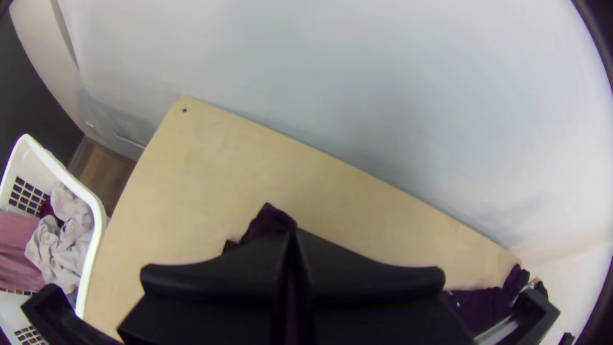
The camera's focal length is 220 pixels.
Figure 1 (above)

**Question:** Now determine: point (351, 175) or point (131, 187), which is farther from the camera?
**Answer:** Point (351, 175).

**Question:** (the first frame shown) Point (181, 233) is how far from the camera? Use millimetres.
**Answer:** About 254 mm.

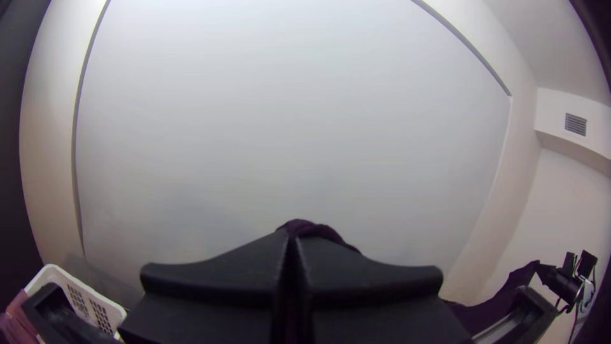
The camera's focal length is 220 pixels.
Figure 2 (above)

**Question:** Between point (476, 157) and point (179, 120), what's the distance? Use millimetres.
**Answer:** About 1165 mm.

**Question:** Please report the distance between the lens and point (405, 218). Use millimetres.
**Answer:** About 733 mm.

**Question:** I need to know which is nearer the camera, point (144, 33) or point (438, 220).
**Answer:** Point (144, 33).

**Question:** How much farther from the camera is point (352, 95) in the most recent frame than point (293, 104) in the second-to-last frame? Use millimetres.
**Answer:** 288 mm.

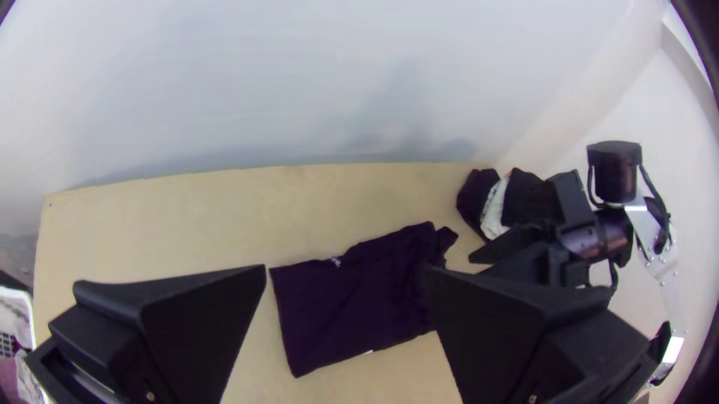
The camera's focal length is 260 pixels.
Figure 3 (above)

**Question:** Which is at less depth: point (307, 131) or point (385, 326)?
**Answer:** Point (385, 326).

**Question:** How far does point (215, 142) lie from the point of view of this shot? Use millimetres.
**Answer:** About 423 mm.

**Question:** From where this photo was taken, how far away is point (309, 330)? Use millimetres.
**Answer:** About 349 mm.

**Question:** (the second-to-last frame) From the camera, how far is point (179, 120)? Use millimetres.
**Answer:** About 541 mm.

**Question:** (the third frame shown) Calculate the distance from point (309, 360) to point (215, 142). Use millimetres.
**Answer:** About 397 mm.

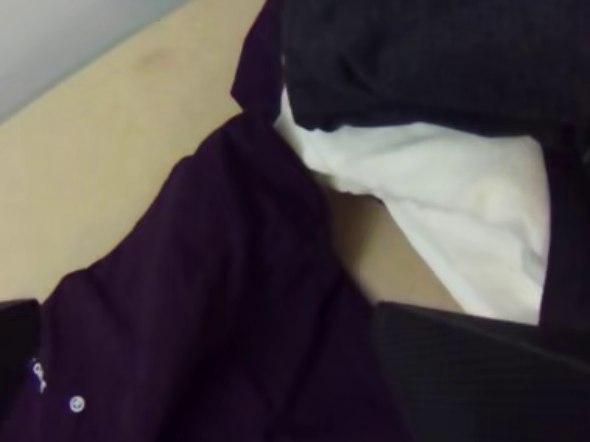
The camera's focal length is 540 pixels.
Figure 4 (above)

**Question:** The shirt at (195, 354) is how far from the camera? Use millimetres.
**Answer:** About 255 mm.

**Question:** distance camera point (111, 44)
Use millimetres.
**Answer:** About 480 mm.

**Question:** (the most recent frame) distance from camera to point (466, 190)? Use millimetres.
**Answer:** About 187 mm.

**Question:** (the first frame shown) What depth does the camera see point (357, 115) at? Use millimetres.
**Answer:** About 282 mm.

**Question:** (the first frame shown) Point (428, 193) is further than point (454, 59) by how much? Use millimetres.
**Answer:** About 240 mm.

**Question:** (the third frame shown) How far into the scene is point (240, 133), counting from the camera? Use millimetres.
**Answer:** About 429 mm.

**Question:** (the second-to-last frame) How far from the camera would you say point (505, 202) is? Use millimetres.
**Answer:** About 498 mm.

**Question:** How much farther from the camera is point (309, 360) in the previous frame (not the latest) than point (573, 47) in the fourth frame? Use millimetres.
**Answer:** 191 mm.

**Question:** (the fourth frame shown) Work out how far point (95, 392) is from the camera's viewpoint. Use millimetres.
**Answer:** About 305 mm.

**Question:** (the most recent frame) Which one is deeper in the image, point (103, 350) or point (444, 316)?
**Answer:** Point (103, 350).

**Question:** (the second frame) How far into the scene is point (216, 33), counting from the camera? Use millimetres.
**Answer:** About 484 mm.

